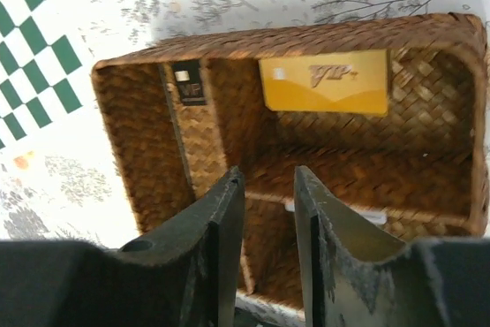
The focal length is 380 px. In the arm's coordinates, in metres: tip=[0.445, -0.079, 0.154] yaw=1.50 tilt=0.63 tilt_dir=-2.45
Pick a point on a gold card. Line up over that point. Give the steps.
Gold card: pixel (328, 82)
Spot straight below the gripper: (355, 80)
Offset right in the picture ≈ -0.018 m
Offset up in the picture ≈ -0.004 m
Picture right, in the arm's axes = (cos(yaw), sin(yaw)) = (cos(1.50), sin(1.50)) = (0.071, 0.997)
Picture up, in the arm's axes = (-sin(yaw), cos(yaw)) = (-0.997, 0.071)
Move = offset right × picture right + offset up × picture up = -0.018 × (0.071, 0.997) + (-0.004) × (-0.997, 0.071) = (0.003, -0.018) m
Goal = tip + move = (0.445, -0.079) + (0.003, -0.018) = (0.448, -0.097) m
Distance to move = √(0.003² + (-0.018)²) = 0.018 m
Already lined up (within 0.02 m)? 0.018 < 0.02, so yes
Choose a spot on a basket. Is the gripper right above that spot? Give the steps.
Basket: pixel (398, 162)
Spot straight below the gripper: (355, 80)
Offset right in the picture ≈ 0.034 m
Offset up in the picture ≈ -0.057 m
Picture right, in the arm's axes = (cos(yaw), sin(yaw)) = (cos(1.50), sin(1.50)) = (0.071, 0.997)
Picture up, in the arm's axes = (-sin(yaw), cos(yaw)) = (-0.997, 0.071)
Move = offset right × picture right + offset up × picture up = 0.034 × (0.071, 0.997) + (-0.057) × (-0.997, 0.071) = (0.059, 0.030) m
Goal = tip + move = (0.445, -0.079) + (0.059, 0.030) = (0.504, -0.049) m
Distance to move = √(0.059² + 0.030²) = 0.066 m
Lined up (within 0.02 m)? 0.066 ≥ 0.02, so no
